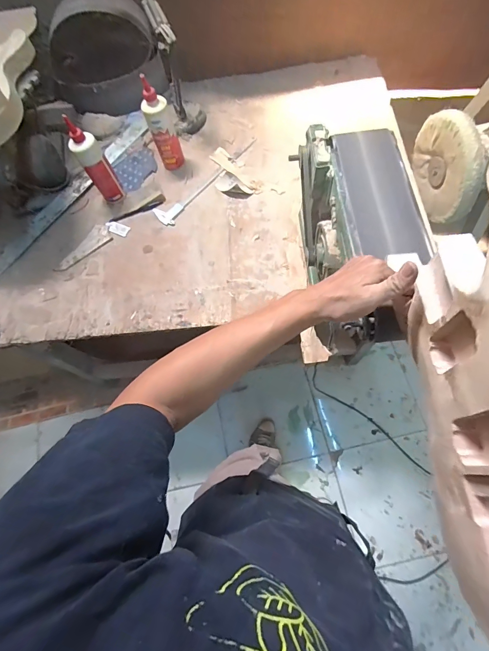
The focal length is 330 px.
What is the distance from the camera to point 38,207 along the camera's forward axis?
935mm

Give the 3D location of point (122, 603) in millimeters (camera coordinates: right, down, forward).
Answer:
(-62, 141, 169)

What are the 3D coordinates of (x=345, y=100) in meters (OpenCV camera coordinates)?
(0.295, -0.660, 0.970)

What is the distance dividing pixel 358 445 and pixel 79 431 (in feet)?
4.02

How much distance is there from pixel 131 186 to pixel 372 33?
2.907 feet

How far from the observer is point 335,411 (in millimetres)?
1358

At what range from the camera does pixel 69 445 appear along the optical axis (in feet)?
0.90

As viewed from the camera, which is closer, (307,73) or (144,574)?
(144,574)

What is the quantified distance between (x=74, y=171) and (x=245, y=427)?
1.09 metres

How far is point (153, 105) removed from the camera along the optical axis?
31.94 inches

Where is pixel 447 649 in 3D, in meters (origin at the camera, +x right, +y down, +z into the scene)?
(0.648, 1.035, 1.058)

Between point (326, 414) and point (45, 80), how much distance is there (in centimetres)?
156.3

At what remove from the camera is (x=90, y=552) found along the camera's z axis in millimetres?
184

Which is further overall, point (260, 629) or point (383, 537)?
point (383, 537)

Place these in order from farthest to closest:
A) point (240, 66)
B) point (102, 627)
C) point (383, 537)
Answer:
point (383, 537) > point (240, 66) > point (102, 627)

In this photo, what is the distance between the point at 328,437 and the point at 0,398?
137.6cm

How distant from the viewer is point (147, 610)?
171 mm

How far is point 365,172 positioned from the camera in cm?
56.9

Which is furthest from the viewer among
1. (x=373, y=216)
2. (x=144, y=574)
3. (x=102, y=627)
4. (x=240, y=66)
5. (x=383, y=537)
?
(x=383, y=537)

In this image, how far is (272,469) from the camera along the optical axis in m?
0.63

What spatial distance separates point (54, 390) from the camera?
58.62 inches

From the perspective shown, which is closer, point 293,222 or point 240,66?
point 293,222

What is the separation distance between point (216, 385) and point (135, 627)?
0.23m
